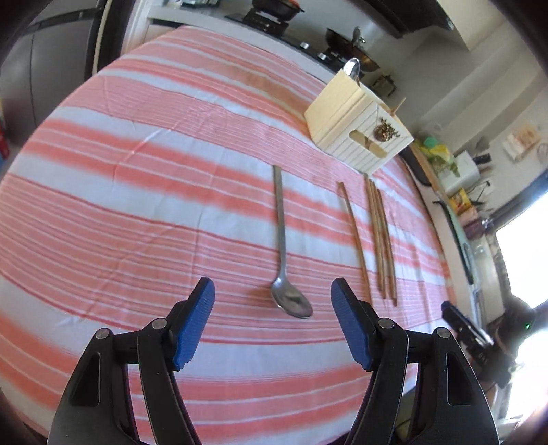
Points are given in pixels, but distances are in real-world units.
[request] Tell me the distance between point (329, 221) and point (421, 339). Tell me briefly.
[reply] approx 8in
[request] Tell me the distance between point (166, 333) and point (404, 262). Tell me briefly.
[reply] approx 15in
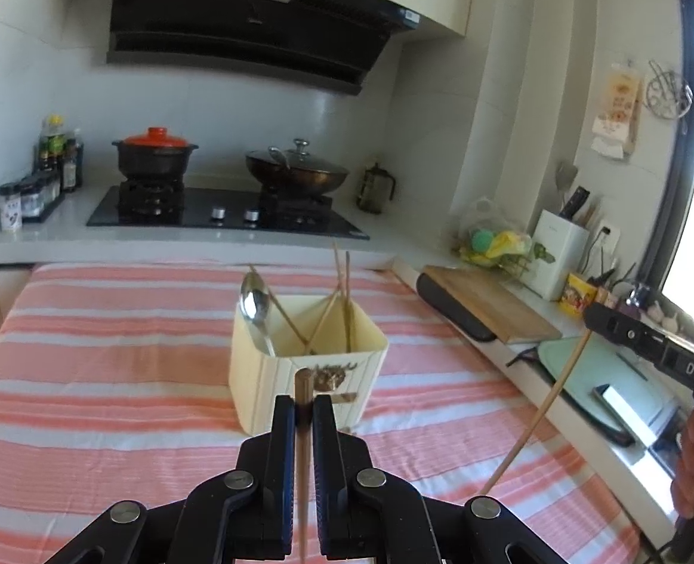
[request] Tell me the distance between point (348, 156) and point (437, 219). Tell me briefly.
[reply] approx 19in
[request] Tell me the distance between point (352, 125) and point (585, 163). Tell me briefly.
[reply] approx 35in
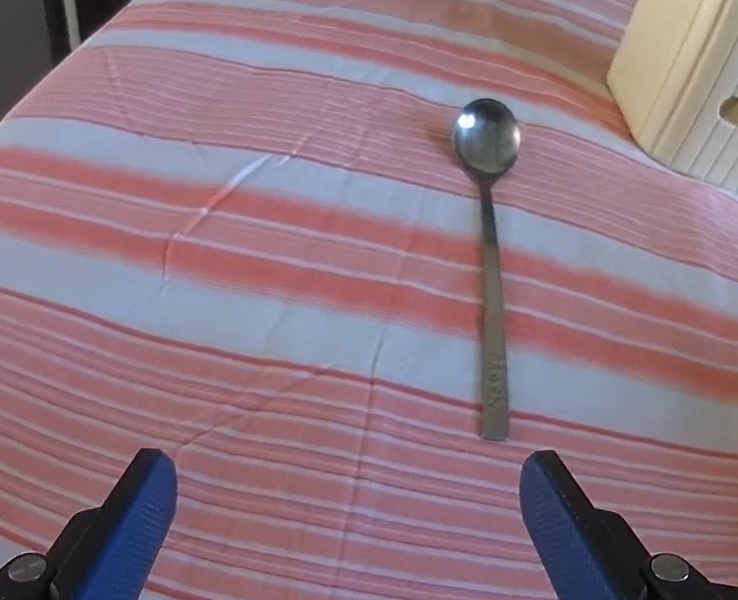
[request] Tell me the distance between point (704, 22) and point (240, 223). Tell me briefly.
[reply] approx 11in
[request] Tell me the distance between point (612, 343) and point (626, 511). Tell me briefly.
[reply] approx 3in
